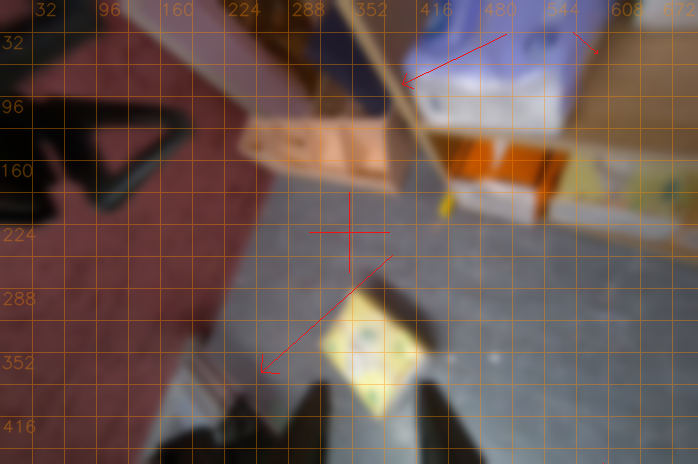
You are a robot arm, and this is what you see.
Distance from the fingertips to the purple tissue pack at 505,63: 0.173 m.
